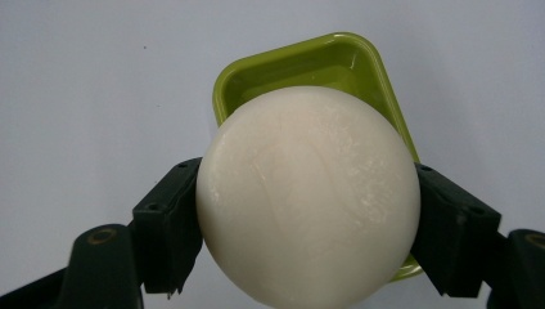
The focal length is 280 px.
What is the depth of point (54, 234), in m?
0.180
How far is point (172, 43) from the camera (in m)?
0.197
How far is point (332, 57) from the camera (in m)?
0.162
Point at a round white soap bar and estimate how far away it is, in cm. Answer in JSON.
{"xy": [309, 192], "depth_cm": 7.2}
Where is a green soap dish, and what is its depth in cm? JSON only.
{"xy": [333, 61], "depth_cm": 16.4}
